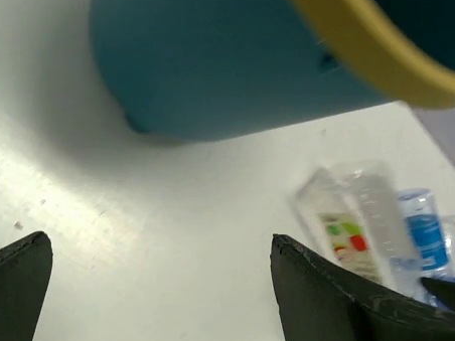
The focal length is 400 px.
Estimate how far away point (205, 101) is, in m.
0.273
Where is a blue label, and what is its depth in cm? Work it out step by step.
Location: (424, 226)
Opposite edges: (420, 214), (437, 266)
Span in pixels = √((437 − 420)² + (266 − 214)²) = 55 px
Real span ≈ 7.6 cm
Depth = focal length × real span ÷ span in pixels = 400 × 7.6 ÷ 55 = 55.3 cm
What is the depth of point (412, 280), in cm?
57.7
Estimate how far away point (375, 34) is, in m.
0.154
